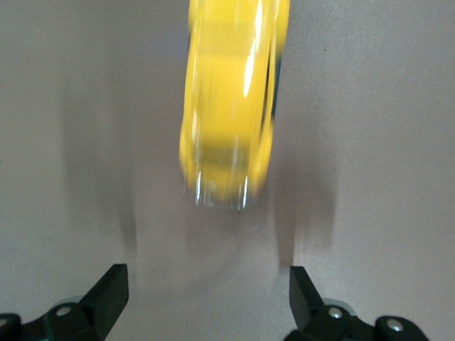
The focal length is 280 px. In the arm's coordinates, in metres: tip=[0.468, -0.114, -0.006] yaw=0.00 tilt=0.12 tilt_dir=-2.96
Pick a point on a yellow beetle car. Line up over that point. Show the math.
Yellow beetle car: pixel (237, 35)
Spot straight below the gripper: (211, 271)
Error right in the image ~ 0.020 m
Error up in the image ~ 0.117 m
Image right, in the arm's axes = (cos(yaw), sin(yaw)) = (cos(0.00), sin(0.00)) = (1.000, 0.000)
Image up, in the arm's axes = (-sin(yaw), cos(yaw)) = (0.000, 1.000)
Move = error right * image right + error up * image up = 0.020 * (1.000, 0.000) + 0.117 * (0.000, 1.000) = (0.020, 0.117) m
Target = tip + move = (0.468, -0.114) + (0.020, 0.117) = (0.488, 0.003) m
Distance to move = sqrt(0.020**2 + 0.117**2) = 0.119 m
Lined up to begin with (within 0.02 m)? 0.119 >= 0.02, so no
